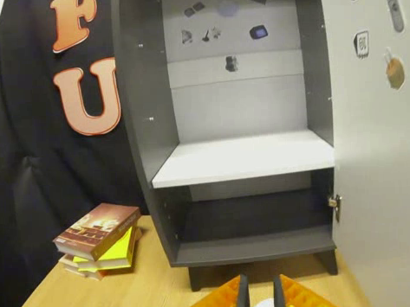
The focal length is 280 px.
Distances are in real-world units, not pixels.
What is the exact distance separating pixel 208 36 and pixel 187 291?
710 millimetres

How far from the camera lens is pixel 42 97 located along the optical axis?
87.4cm

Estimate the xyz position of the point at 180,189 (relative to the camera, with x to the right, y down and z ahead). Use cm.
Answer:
(-6.5, 10.3, 70.5)

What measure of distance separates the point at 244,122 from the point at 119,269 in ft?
1.905

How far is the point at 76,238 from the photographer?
2.327ft

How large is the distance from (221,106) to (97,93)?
0.414 metres

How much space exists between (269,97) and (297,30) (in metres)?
0.217

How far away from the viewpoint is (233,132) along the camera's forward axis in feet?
2.350

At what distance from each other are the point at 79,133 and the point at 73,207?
323 mm

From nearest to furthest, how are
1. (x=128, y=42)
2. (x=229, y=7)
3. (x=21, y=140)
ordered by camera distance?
(x=128, y=42) < (x=229, y=7) < (x=21, y=140)

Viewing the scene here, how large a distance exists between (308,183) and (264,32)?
49.3cm

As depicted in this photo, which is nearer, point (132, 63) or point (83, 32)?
point (132, 63)

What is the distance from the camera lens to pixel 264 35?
2.093 ft

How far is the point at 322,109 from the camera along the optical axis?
1.770 ft

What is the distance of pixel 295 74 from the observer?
25.66 inches

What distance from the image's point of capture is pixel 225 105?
699 millimetres

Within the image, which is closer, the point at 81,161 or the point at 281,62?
the point at 281,62

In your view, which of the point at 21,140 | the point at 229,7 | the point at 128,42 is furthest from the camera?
the point at 21,140

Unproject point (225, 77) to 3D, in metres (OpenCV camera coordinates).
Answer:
(0.046, -0.216, 0.679)

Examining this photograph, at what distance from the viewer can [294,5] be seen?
60.2cm

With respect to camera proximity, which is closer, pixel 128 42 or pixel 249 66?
pixel 128 42

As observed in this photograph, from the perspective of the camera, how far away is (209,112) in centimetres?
71.1

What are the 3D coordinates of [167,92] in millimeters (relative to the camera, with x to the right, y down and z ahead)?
(-95, -171, 680)
